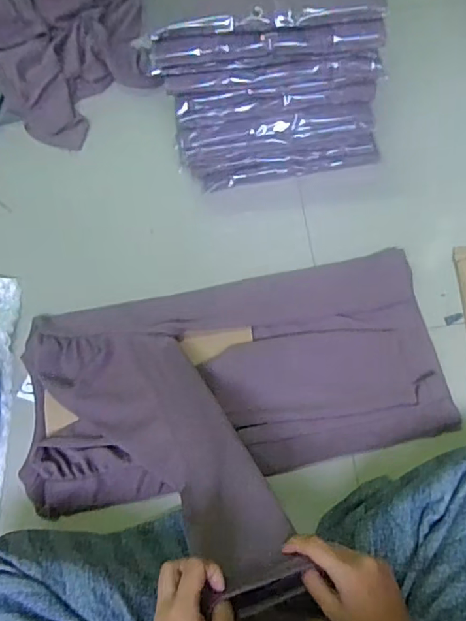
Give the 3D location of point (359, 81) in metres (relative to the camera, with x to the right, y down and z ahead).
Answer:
(0.164, -0.288, 0.679)

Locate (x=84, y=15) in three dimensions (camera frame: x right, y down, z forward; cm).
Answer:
(-23.4, -47.0, 92.6)

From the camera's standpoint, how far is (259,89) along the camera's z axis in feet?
2.26

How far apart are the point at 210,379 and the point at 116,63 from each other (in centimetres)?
58.6

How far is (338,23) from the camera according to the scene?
0.61 m

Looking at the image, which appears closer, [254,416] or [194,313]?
[254,416]

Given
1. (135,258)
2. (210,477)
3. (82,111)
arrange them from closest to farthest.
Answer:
(210,477) < (135,258) < (82,111)

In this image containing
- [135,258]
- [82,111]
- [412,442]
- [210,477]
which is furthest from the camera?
[82,111]

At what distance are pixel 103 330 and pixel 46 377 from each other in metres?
0.09

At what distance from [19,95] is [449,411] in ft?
2.71

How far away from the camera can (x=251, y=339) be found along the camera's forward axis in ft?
2.20

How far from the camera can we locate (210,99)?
0.69 m

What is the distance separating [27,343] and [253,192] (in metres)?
0.39

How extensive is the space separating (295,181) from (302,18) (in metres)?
0.24

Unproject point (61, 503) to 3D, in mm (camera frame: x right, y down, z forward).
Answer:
(-198, 225, 588)

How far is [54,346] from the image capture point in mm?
685

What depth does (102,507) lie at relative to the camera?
0.59m

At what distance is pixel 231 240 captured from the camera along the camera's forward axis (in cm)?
82.6

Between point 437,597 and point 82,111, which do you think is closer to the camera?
point 437,597

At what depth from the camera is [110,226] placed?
821mm

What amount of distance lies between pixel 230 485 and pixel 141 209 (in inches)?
19.02

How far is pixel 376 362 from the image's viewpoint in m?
0.63

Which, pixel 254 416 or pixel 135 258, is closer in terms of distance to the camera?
pixel 254 416
